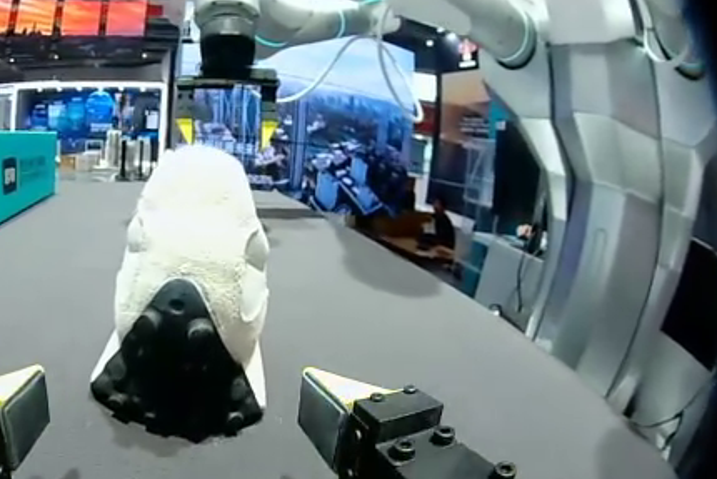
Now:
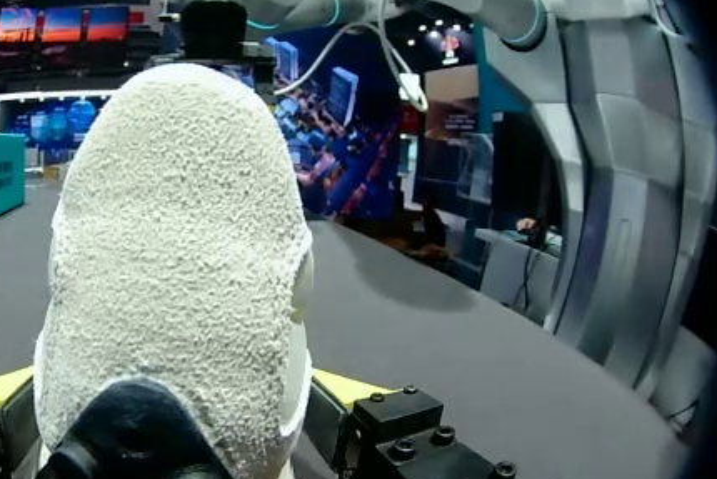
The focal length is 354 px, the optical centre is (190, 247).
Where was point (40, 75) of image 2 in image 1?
[58, 65]
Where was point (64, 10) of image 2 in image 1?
[82, 1]
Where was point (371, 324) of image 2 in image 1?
[343, 301]
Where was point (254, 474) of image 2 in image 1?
[235, 344]
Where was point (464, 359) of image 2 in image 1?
[416, 332]
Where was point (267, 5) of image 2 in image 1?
[277, 27]
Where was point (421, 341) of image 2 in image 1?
[382, 316]
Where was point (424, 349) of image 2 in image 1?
[383, 322]
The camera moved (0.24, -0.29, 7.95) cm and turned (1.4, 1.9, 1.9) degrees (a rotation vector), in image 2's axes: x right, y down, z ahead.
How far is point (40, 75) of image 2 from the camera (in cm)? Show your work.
Same point in image 1: (58, 65)
Lens distortion: too large to triangulate
Estimated depth ≈ 485.2 cm
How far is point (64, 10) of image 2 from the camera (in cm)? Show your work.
Same point in image 1: (82, 1)
Lens distortion: too large to triangulate
Estimated depth ≈ 456.7 cm
